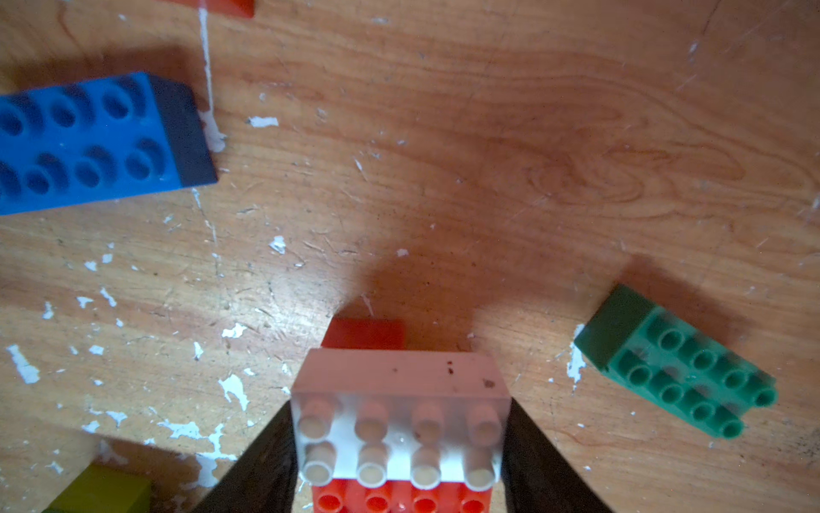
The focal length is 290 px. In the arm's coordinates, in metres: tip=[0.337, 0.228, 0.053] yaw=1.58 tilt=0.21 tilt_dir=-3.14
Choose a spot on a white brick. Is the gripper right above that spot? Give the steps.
White brick: at (395, 377)
Spot straight below the gripper: (403, 414)
Offset right in the image ≈ -0.003 m
Offset up in the image ≈ 0.020 m
Image right, in the arm's axes = (cos(yaw), sin(yaw)) = (cos(1.58), sin(1.58)) = (-0.009, 1.000)
Image up, in the arm's axes = (-sin(yaw), cos(yaw)) = (-1.000, -0.009)
Move = offset right · image right + offset up · image up = -0.003 · (-0.009, 1.000) + 0.020 · (-1.000, -0.009) = (-0.020, -0.003) m
Target = tip + move = (0.337, 0.228) + (-0.020, -0.003) = (0.317, 0.225) m
Length of the move = √((-0.020)² + (-0.003)²) = 0.02022 m
Lined up (within 0.02 m)? 0.02022 ≥ 0.02, so no
